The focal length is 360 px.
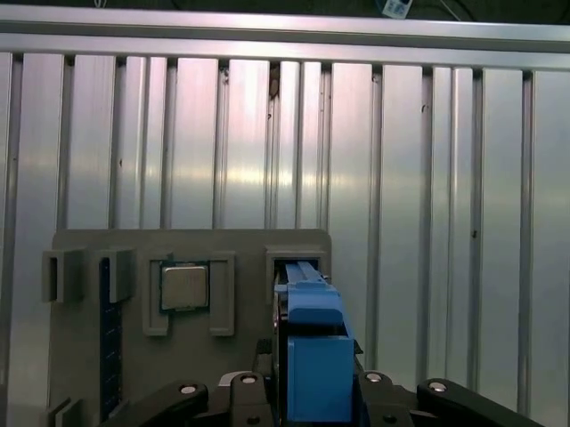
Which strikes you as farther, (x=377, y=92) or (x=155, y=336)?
(x=377, y=92)

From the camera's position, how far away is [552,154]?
276mm

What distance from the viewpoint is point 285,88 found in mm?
275

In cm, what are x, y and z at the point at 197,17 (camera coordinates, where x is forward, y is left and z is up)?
(27.4, 6.7, 15.7)

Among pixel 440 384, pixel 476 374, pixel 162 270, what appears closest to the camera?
pixel 440 384

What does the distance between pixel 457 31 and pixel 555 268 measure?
20.2cm

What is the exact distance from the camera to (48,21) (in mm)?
273

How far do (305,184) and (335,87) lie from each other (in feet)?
0.26

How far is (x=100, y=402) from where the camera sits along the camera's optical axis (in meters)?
0.24

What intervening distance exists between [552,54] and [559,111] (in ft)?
0.15

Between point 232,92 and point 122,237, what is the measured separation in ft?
0.45

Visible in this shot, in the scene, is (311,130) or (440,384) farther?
(311,130)

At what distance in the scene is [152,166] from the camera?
27.2 centimetres

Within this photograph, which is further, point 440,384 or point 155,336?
point 155,336

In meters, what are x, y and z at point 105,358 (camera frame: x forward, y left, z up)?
(0.240, 0.122, -0.097)

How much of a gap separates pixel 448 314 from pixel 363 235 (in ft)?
0.30

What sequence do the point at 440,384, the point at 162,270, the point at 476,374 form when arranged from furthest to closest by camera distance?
the point at 476,374
the point at 162,270
the point at 440,384

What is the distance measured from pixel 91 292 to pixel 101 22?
20.8cm

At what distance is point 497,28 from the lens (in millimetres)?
276

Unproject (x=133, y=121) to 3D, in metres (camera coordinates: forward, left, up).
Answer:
(0.273, 0.116, 0.075)

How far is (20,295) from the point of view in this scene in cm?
26.7

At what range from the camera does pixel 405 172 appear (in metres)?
0.28

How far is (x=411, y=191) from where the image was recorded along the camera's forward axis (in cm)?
27.5
